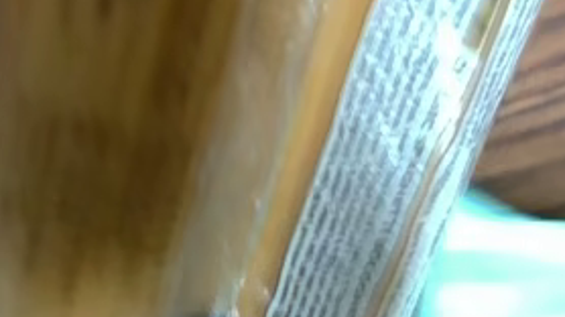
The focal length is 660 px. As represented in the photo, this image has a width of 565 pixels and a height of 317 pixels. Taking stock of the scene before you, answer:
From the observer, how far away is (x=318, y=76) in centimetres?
7.9

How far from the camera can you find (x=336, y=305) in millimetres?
96

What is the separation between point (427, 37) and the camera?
3.30 inches

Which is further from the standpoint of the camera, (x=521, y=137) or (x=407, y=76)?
(x=521, y=137)

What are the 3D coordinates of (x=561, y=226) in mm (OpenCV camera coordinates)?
(57, 14, 147)

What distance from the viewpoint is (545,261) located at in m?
0.148

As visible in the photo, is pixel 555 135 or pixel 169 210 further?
pixel 555 135

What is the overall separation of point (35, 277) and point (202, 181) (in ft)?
0.097

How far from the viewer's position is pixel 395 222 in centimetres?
9.5

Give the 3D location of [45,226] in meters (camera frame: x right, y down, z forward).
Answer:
(-0.033, 0.009, 0.088)

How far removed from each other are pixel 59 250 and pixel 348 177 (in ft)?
0.133

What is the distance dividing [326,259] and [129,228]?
27 mm

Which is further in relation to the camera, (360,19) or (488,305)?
(488,305)

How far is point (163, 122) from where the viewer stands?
8.1 cm

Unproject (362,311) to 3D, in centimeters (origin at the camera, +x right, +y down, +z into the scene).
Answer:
(1.1, 2.3, 10.0)

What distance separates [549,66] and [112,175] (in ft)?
0.294

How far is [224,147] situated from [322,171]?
0.013 m

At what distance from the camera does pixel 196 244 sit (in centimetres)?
8.5

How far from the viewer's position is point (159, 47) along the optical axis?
0.257ft

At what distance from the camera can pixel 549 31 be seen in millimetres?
131

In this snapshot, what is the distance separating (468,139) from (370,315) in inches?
1.16

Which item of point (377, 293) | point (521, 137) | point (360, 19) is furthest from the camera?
point (521, 137)

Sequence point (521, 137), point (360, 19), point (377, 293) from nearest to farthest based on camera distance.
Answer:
point (360, 19)
point (377, 293)
point (521, 137)
